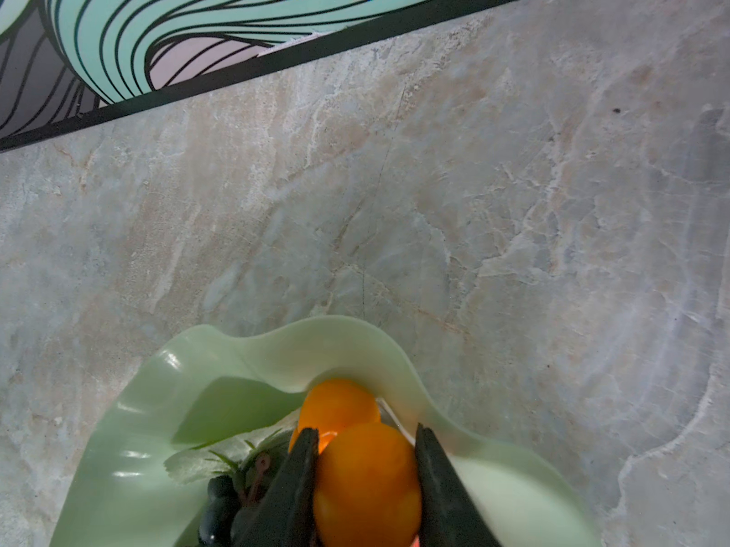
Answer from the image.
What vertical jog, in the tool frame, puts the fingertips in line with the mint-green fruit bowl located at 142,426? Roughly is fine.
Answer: down 38 mm
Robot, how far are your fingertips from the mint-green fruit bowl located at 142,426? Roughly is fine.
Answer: 115 mm
